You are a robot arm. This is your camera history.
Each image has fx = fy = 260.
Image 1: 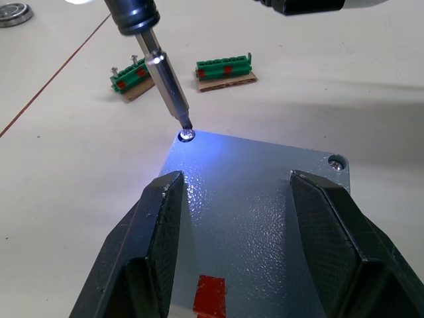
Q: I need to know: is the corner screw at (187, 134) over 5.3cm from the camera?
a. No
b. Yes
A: b
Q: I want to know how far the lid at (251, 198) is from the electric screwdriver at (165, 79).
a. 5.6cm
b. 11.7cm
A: a
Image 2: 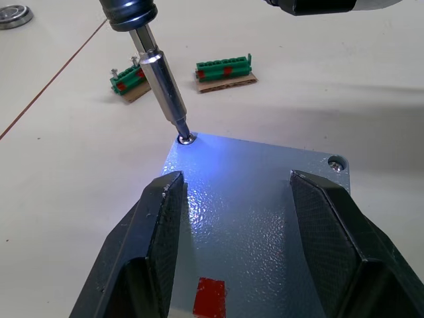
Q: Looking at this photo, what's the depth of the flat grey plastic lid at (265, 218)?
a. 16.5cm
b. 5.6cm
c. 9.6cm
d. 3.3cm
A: c
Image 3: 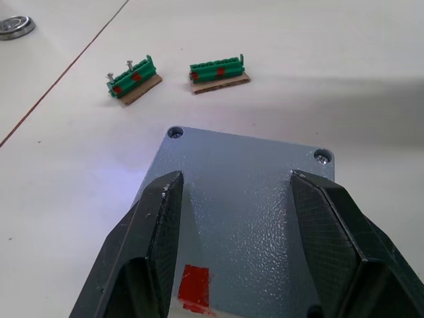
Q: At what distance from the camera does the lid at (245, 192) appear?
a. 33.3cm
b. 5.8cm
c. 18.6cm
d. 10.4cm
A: d
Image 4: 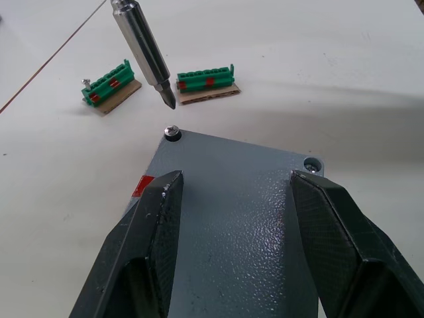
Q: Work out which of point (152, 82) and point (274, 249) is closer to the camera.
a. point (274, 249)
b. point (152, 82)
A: a
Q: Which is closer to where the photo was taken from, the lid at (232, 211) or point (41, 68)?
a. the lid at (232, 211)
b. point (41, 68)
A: a
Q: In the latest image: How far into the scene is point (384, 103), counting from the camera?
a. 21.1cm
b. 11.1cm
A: a
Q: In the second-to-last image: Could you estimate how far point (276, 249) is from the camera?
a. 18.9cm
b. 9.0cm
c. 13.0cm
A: b
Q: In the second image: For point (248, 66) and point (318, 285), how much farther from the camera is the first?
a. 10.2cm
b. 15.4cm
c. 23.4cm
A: b
